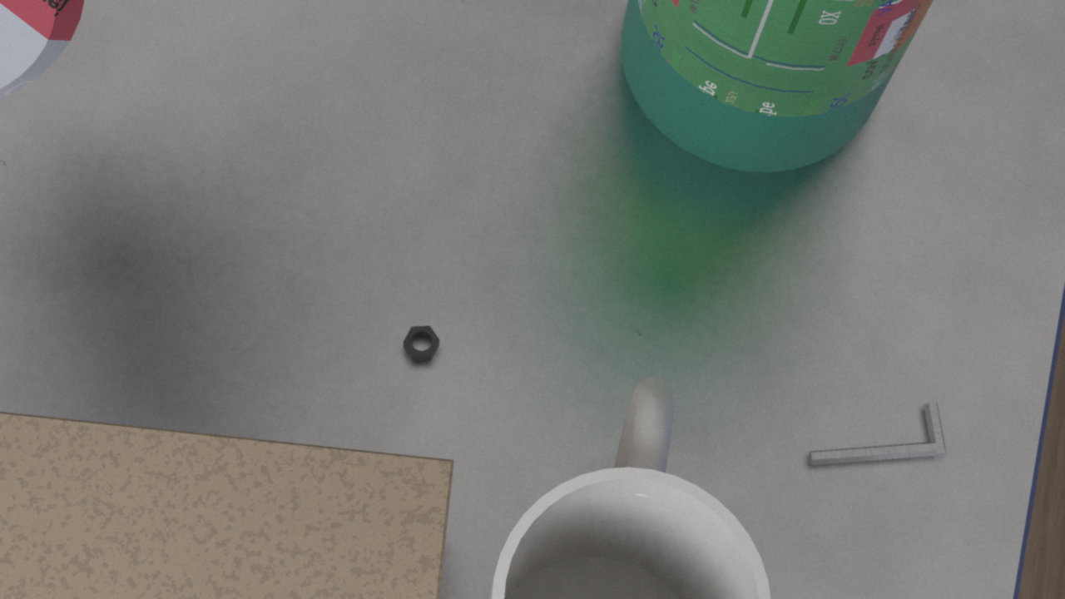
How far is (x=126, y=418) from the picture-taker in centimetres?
56.0

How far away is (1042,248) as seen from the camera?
60.2 cm

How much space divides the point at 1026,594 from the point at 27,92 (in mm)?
985

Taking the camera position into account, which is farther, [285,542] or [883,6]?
[883,6]

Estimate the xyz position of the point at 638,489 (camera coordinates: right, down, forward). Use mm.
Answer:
(27, 49, 481)

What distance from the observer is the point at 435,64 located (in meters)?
0.610

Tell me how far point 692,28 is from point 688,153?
6.8 centimetres

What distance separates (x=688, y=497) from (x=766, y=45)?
0.136 m

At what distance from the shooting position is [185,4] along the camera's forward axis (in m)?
0.611

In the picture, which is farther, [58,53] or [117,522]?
[117,522]

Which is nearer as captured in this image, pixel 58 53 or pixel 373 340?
pixel 58 53

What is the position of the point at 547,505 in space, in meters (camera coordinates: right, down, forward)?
(0.004, 0.051, 0.468)

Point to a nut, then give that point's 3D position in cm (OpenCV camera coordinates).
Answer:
(424,334), at (-3.3, 1.1, 57.3)

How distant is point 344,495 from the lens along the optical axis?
0.475 m

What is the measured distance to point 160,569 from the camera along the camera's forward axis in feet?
1.524

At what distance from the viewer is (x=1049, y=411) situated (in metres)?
1.435

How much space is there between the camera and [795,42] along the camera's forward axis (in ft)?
1.723

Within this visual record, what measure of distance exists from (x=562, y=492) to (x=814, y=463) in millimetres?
125

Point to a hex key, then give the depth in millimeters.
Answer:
(889, 450), 570 millimeters
